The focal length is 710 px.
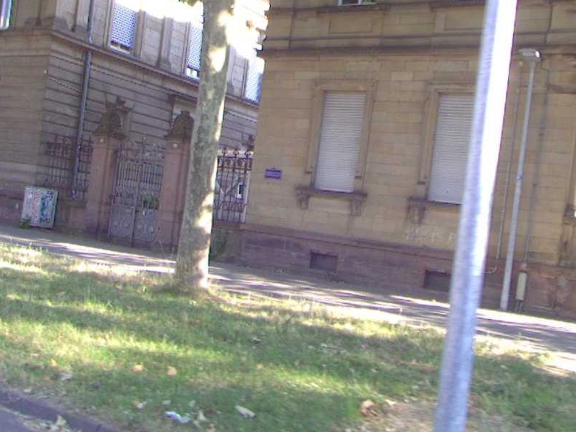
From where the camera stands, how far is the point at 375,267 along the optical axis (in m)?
14.5

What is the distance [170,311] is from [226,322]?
0.74 meters

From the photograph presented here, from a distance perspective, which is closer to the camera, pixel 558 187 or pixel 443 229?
pixel 558 187

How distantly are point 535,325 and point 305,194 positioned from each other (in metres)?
5.84

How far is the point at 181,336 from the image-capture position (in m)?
7.13

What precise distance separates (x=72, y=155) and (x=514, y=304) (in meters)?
12.6

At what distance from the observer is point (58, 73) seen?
2045 centimetres

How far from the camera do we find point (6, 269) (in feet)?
34.9

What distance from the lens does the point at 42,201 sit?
1932 cm

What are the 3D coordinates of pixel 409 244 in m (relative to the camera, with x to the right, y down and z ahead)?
(2.41, 0.54, 14.15)

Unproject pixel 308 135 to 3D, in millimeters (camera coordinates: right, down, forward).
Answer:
(439, -1675, 15514)

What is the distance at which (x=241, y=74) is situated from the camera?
91.6ft

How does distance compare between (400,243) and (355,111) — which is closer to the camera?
(400,243)

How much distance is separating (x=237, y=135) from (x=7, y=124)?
30.8 ft

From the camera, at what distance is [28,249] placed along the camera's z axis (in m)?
14.6

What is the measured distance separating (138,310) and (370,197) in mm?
7148

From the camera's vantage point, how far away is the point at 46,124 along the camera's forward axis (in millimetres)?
20271

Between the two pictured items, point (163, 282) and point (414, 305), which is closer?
point (163, 282)

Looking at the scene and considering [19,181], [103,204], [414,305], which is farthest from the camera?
[19,181]

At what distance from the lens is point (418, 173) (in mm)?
14140

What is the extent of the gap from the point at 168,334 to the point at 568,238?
27.4ft

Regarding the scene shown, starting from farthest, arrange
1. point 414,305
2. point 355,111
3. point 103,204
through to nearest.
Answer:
1. point 103,204
2. point 355,111
3. point 414,305

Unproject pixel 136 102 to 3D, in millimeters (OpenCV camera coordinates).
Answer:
(-4889, -3515, 23110)
